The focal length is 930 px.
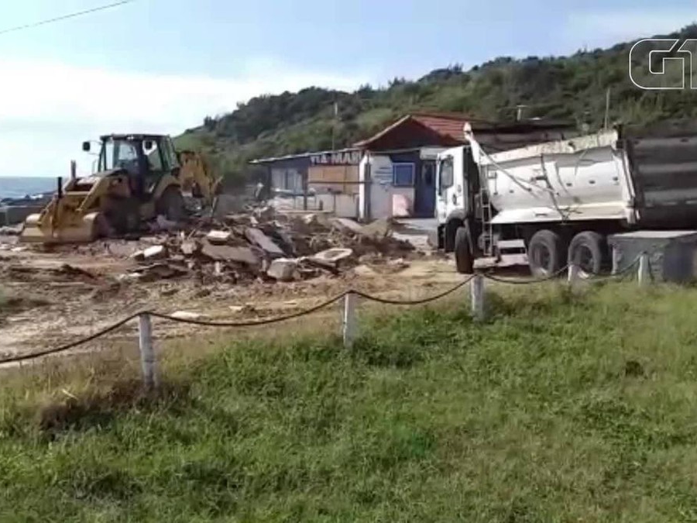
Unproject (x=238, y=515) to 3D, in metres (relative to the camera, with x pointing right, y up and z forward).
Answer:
(-0.47, -1.09, 3.97)

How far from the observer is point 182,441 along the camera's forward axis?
4982mm

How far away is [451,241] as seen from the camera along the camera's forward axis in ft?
49.7

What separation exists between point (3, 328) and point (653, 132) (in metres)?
8.55

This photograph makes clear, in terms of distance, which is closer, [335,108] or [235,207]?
[335,108]

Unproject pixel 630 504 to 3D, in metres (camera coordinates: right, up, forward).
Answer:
(1.15, -1.00, 3.84)

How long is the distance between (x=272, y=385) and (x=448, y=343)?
73.3 inches

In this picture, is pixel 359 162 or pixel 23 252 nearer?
pixel 359 162

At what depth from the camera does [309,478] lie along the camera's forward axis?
14.4 ft

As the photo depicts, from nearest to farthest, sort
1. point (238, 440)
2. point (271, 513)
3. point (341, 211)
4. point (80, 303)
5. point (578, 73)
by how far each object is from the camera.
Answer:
point (578, 73), point (271, 513), point (238, 440), point (80, 303), point (341, 211)

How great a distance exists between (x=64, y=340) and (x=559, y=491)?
6456mm

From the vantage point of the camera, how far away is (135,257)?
48.6 ft

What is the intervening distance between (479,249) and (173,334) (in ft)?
21.0

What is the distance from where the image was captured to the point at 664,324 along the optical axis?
2880 mm

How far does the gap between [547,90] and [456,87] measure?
197cm

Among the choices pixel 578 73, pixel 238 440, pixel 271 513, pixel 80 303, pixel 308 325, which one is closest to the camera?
pixel 578 73

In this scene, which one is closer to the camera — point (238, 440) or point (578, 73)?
point (578, 73)

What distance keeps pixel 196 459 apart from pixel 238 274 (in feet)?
30.9

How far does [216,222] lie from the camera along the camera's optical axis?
1597 centimetres

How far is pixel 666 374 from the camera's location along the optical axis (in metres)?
3.22

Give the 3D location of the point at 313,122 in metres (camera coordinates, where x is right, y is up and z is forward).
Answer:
(-0.33, 1.30, 8.70)

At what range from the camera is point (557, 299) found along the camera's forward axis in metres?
8.63

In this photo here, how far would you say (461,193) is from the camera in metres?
14.3
